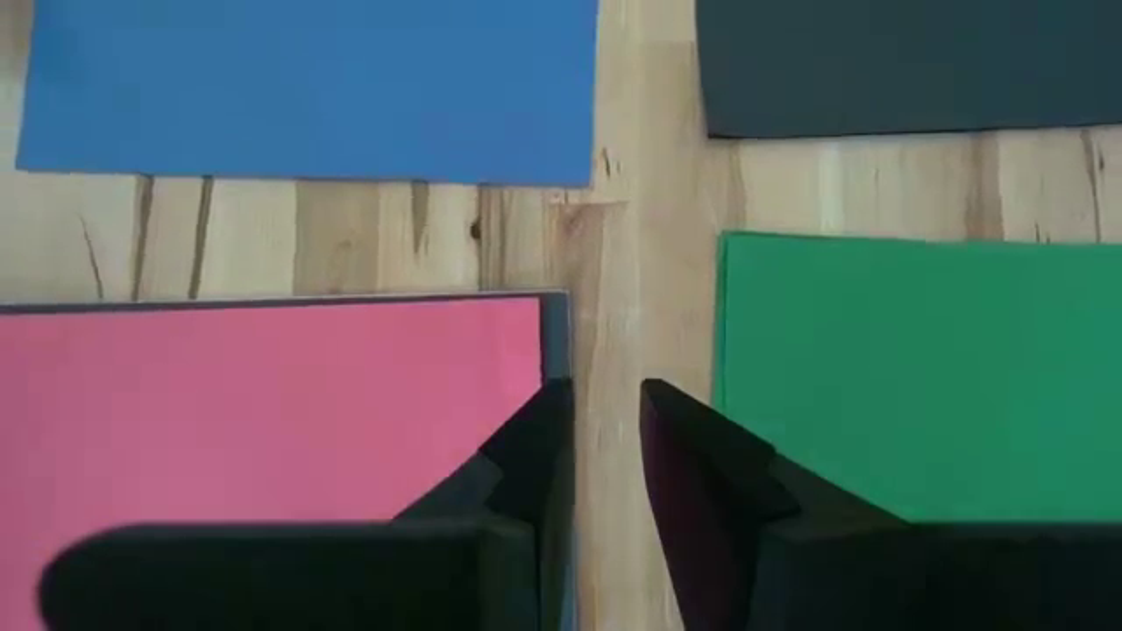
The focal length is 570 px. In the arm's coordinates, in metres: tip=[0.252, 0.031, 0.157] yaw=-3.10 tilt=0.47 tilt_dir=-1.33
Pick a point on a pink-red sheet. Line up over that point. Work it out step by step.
Pink-red sheet: pixel (263, 412)
Spot straight below the gripper: (614, 390)
Gap right in the image ≈ -0.172 m
Gap up in the image ≈ -0.012 m
Image right, in the arm's axes = (cos(yaw), sin(yaw)) = (cos(-3.10), sin(-3.10)) = (-0.999, -0.042)
Image up, in the arm's axes = (-sin(yaw), cos(yaw)) = (0.042, -0.999)
Move = gap right × image right + gap up × image up = -0.172 × (-0.999, -0.042) + (-0.012) × (0.042, -0.999) = (0.171, 0.019) m
Goal = tip + move = (0.252, 0.031) + (0.171, 0.019) = (0.423, 0.050) m
Distance to move = √(0.171² + 0.019²) = 0.172 m
Already lined up (within 0.02 m)? 0.172 ≥ 0.02, so no
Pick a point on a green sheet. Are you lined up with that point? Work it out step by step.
Green sheet: pixel (921, 379)
Spot straight below the gripper: (614, 390)
Gap right in the image ≈ 0.143 m
Gap up in the image ≈ 0.006 m
Image right, in the arm's axes = (cos(yaw), sin(yaw)) = (cos(-3.10), sin(-3.10)) = (-0.999, -0.042)
Image up, in the arm's axes = (-sin(yaw), cos(yaw)) = (0.042, -0.999)
Move = gap right × image right + gap up × image up = 0.143 × (-0.999, -0.042) + 0.006 × (0.042, -0.999) = (-0.143, -0.012) m
Goal = tip + move = (0.252, 0.031) + (-0.143, -0.012) = (0.109, 0.019) m
Distance to move = √((-0.143)² + (-0.012)²) = 0.144 m
Lined up (within 0.02 m)? 0.144 ≥ 0.02, so no
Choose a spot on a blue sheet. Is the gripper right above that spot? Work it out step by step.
Blue sheet: pixel (309, 88)
Spot straight below the gripper: (614, 390)
Gap right in the image ≈ -0.157 m
Gap up in the image ≈ 0.155 m
Image right, in the arm's axes = (cos(yaw), sin(yaw)) = (cos(-3.10), sin(-3.10)) = (-0.999, -0.042)
Image up, in the arm's axes = (-sin(yaw), cos(yaw)) = (0.042, -0.999)
Move = gap right × image right + gap up × image up = -0.157 × (-0.999, -0.042) + 0.155 × (0.042, -0.999) = (0.163, -0.148) m
Goal = tip + move = (0.252, 0.031) + (0.163, -0.148) = (0.415, -0.117) m
Distance to move = √(0.163² + (-0.148)²) = 0.220 m
Lined up (within 0.02 m)? 0.220 ≥ 0.02, so no
